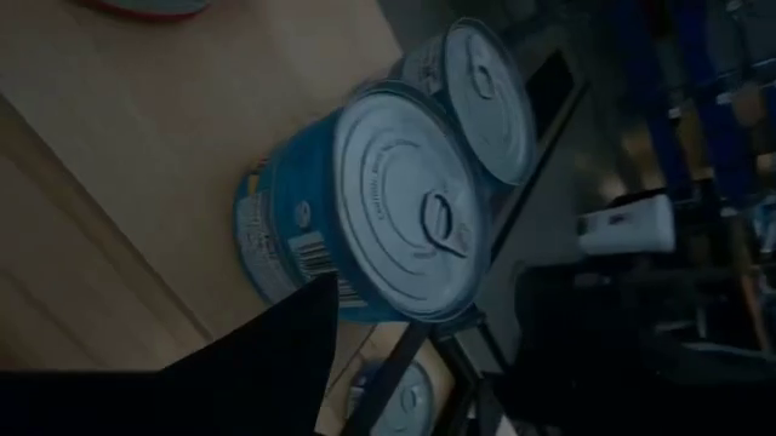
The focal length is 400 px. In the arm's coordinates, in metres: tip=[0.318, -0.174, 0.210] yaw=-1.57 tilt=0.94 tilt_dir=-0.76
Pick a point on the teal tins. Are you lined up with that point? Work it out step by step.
Teal tins: pixel (363, 207)
Spot straight below the gripper: (386, 291)
Error right in the image ~ -0.010 m
Error up in the image ~ 0.025 m
Image right, in the arm's axes = (cos(yaw), sin(yaw)) = (cos(-1.57), sin(-1.57)) = (0.001, -1.000)
Image up, in the arm's axes = (-sin(yaw), cos(yaw)) = (1.000, 0.001)
Move = error right * image right + error up * image up = -0.010 * (0.001, -1.000) + 0.025 * (1.000, 0.001) = (0.025, 0.010) m
Goal = tip + move = (0.318, -0.174) + (0.025, 0.010) = (0.343, -0.164) m
Length of the move = sqrt(0.025**2 + 0.010**2) = 0.027 m
Lined up (within 0.02 m)? 0.027 >= 0.02, so no
